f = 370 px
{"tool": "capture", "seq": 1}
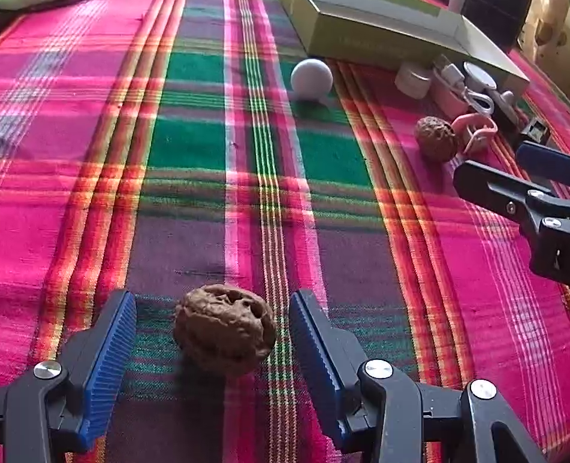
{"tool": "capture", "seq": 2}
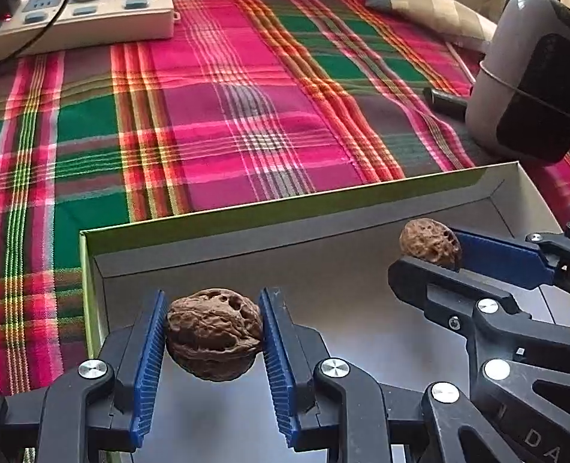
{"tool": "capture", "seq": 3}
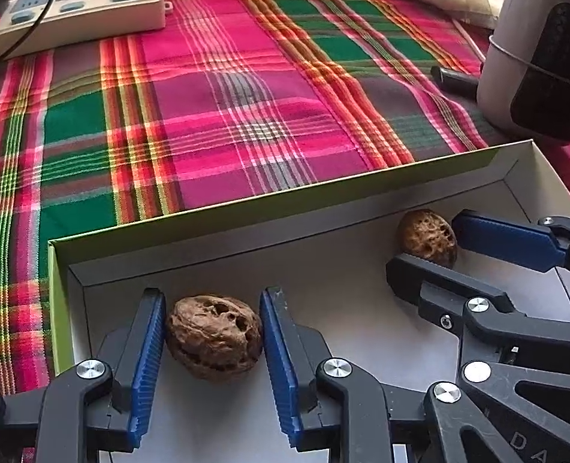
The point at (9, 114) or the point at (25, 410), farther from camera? the point at (9, 114)
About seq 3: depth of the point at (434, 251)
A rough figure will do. 5 inches
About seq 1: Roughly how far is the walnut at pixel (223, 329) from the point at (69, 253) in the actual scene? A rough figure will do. 3 inches
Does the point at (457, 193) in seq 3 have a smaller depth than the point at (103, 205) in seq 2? no
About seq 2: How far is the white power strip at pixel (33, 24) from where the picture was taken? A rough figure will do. 8 inches
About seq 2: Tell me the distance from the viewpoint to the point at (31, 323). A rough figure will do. 5 inches
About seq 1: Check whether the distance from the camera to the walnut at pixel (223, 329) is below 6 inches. yes
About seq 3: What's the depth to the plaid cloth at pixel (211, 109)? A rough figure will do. 8 inches
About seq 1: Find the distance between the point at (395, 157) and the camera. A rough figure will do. 8 inches
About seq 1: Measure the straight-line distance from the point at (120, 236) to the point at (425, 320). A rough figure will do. 5 inches
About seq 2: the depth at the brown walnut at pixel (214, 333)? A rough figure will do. 4 inches
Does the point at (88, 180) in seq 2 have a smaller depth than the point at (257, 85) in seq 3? yes
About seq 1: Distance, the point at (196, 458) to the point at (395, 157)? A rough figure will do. 7 inches
